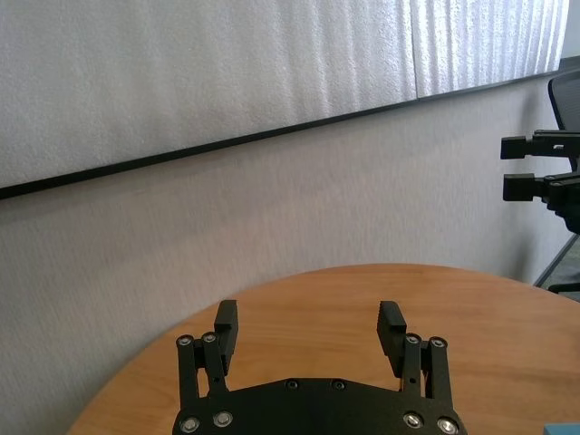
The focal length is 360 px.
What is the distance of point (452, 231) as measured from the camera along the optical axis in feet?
3.607

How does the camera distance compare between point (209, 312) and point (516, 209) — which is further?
point (516, 209)

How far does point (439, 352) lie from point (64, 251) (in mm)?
442

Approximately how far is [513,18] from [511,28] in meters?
0.027

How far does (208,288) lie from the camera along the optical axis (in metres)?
0.568

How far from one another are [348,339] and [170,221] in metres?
0.294

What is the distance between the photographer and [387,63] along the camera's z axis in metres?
0.747

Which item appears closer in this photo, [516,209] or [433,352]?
[433,352]

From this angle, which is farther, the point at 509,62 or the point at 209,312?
the point at 509,62

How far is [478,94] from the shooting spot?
109.3 centimetres

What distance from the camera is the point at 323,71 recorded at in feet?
2.097

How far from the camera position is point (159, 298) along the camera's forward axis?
0.517 m

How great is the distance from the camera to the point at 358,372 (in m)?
0.374

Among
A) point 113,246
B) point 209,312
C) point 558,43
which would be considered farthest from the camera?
point 558,43

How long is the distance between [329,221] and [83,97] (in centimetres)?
48.1

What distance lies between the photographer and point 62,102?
1.288ft

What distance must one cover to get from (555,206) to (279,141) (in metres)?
0.455

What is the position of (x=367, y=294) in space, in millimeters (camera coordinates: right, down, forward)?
(119, 107, 520)

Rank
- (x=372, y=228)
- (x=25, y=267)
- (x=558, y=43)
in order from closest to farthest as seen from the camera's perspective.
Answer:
(x=25, y=267)
(x=372, y=228)
(x=558, y=43)

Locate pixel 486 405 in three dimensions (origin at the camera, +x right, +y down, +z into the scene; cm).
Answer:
(17.5, 16.1, 30.7)

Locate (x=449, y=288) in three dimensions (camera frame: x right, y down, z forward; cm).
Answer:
(22.9, 9.4, 49.4)

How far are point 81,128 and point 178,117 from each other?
12.1 cm

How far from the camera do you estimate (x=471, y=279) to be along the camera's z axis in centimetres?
50.4
